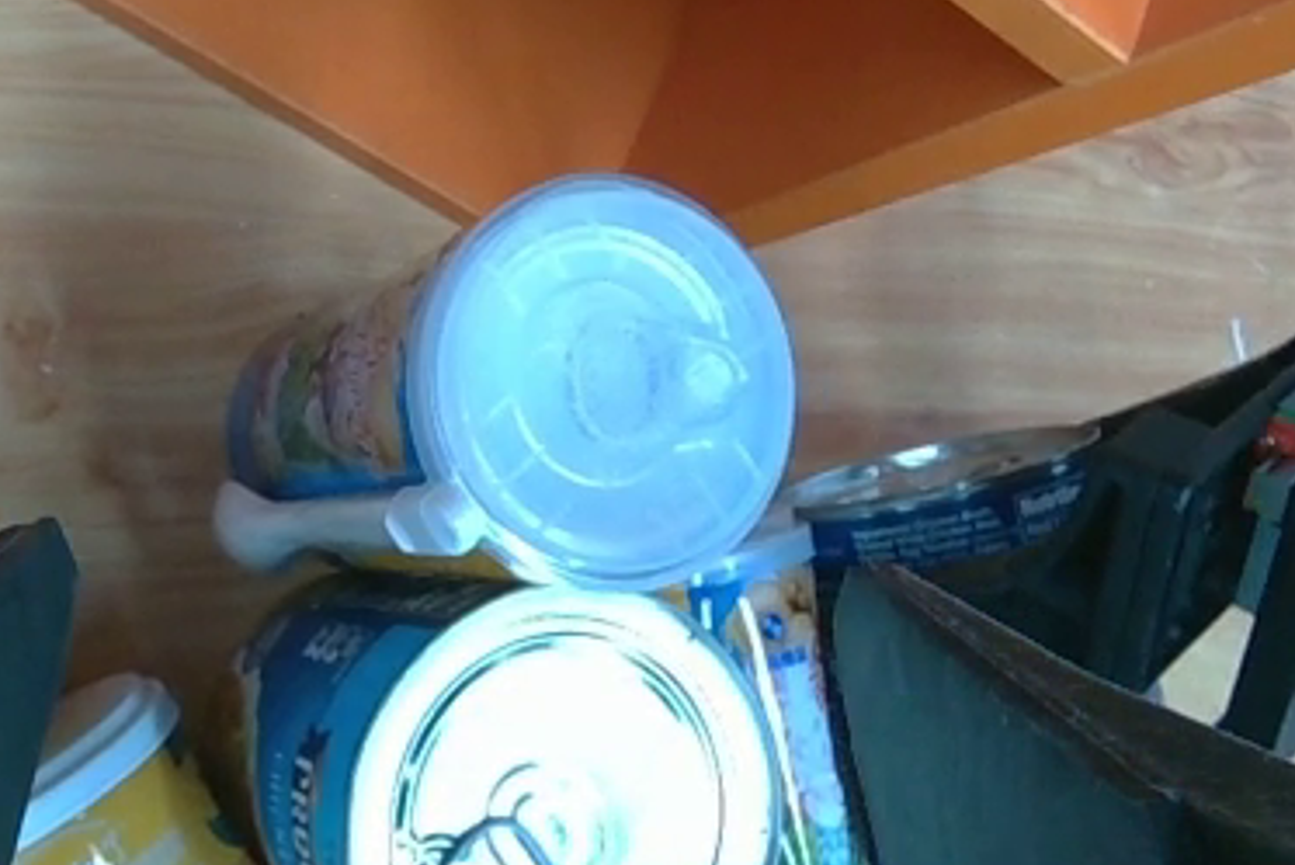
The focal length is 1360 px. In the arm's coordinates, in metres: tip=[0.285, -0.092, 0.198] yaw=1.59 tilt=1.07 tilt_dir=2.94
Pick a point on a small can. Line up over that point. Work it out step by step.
Small can: at (515, 790)
Going straight down, the gripper lands at: (162, 590)
Offset right in the image ≈ 0.045 m
Offset up in the image ≈ -0.034 m
Image right, in the arm's axes = (cos(yaw), sin(yaw)) = (cos(1.59), sin(1.59)) = (-0.019, 1.000)
Image up, in the arm's axes = (-sin(yaw), cos(yaw)) = (-1.000, -0.019)
Move = offset right * image right + offset up * image up = 0.045 * (-0.019, 1.000) + (-0.034) * (-1.000, -0.019) = (0.033, 0.046) m
Goal = tip + move = (0.285, -0.092) + (0.033, 0.046) = (0.318, -0.046) m
Distance to move = sqrt(0.033^2 + 0.046^2) = 0.057 m
Already lined up (within 0.02 m)? 0.057 >= 0.02, so no
